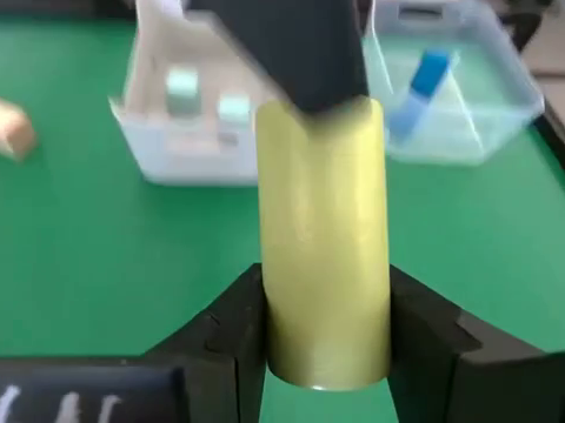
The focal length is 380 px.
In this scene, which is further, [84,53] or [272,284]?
[84,53]

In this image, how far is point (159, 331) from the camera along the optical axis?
272 millimetres

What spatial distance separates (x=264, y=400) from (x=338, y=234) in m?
0.225

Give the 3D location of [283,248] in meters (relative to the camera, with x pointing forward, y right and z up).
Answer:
(0.077, 0.000, -0.007)

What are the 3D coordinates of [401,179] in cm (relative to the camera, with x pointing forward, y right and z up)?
(38.2, 11.9, 3.2)

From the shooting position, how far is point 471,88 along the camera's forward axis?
0.446m

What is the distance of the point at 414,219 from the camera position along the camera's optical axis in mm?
357

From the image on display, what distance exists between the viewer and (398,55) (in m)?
0.485

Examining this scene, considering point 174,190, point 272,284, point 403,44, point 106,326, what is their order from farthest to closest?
point 403,44
point 174,190
point 106,326
point 272,284

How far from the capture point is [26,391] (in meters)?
0.035

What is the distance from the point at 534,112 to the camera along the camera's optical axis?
0.342 metres

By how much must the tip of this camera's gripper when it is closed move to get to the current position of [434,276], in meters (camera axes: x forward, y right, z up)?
(0.218, 0.122, -0.037)

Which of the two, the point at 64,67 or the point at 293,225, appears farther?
the point at 64,67

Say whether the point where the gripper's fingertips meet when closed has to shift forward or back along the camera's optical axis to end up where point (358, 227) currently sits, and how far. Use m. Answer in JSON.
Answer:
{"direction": "back", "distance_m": 0.035}

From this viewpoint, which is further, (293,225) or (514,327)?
(514,327)

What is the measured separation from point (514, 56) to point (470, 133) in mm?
96

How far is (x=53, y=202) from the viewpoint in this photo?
1.030 ft

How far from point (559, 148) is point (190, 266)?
41.7cm

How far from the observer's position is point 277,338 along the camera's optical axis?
0.266 feet

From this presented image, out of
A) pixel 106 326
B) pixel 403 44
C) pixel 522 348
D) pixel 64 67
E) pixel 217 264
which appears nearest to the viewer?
pixel 522 348

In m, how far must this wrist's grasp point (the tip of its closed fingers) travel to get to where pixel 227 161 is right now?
0.223

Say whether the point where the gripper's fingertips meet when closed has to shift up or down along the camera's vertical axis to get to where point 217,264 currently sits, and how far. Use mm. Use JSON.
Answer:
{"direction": "down", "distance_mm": 24}

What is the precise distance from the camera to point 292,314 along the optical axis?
7.7 centimetres

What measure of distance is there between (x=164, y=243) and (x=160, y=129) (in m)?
0.092

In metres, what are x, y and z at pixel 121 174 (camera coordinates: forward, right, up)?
(0.338, -0.144, 0.033)

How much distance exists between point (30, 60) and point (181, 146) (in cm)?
24.0

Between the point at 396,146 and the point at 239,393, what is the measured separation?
35.2 centimetres
